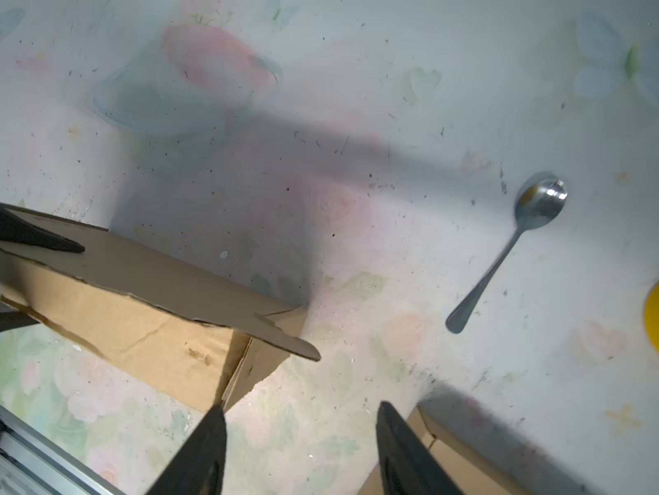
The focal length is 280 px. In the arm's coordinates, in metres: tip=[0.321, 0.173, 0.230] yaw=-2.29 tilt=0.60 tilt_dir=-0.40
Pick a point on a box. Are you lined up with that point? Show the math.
Box: pixel (475, 475)
Spot straight below the gripper: (335, 328)
Error right in the picture: about 0.115 m
Error up in the picture: about -0.101 m
Picture right, in the arm's axes = (cos(yaw), sin(yaw)) = (cos(-2.29), sin(-2.29)) = (-0.659, -0.752)
Picture up, in the arm's axes = (-sin(yaw), cos(yaw)) = (0.752, -0.659)
Move = error right * picture right + error up * picture up = 0.115 * (-0.659, -0.752) + (-0.101) * (0.752, -0.659) = (-0.152, -0.020) m
Goal = tip + move = (0.321, 0.173) + (-0.152, -0.020) = (0.169, 0.153) m
Distance to move = sqrt((-0.152)^2 + (-0.020)^2) = 0.153 m
Lined up (within 0.02 m)? 0.153 >= 0.02, so no
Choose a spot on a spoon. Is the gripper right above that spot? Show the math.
Spoon: pixel (543, 193)
Spot straight below the gripper: (335, 328)
Error right in the picture: about 0.200 m
Error up in the picture: about 0.127 m
Picture right, in the arm's axes = (cos(yaw), sin(yaw)) = (cos(-2.29), sin(-2.29)) = (-0.659, -0.752)
Picture up, in the arm's axes = (-sin(yaw), cos(yaw)) = (0.752, -0.659)
Move = error right * picture right + error up * picture up = 0.200 * (-0.659, -0.752) + 0.127 * (0.752, -0.659) = (-0.036, -0.234) m
Goal = tip + move = (0.321, 0.173) + (-0.036, -0.234) = (0.285, -0.061) m
Distance to move = sqrt((-0.036)^2 + (-0.234)^2) = 0.237 m
Lined up (within 0.02 m)? 0.237 >= 0.02, so no
